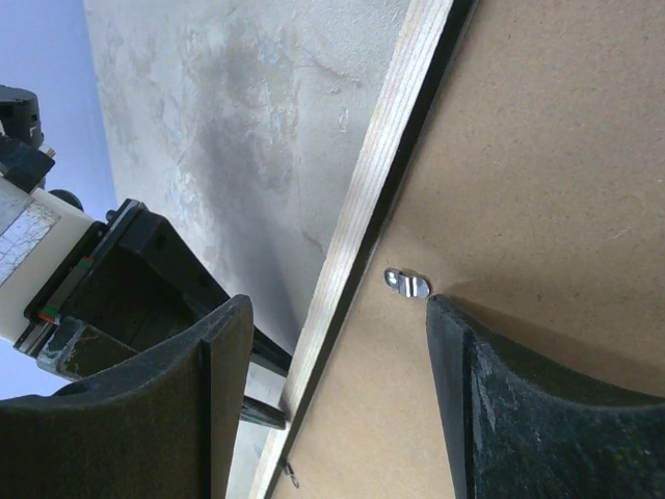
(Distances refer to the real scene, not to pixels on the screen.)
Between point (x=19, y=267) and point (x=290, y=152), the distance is 12.2 cm.
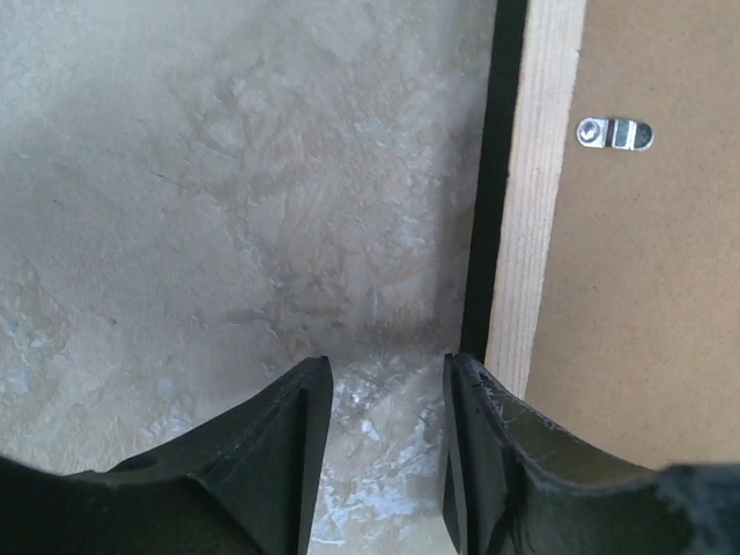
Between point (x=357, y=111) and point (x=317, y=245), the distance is 3.8 cm.
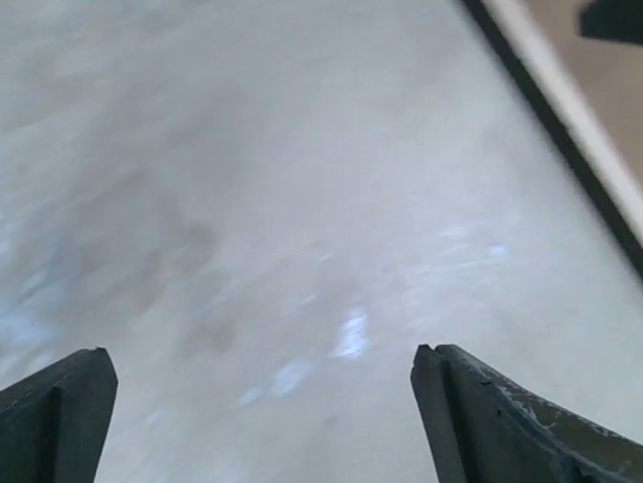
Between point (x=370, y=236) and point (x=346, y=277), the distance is 2.2 cm.
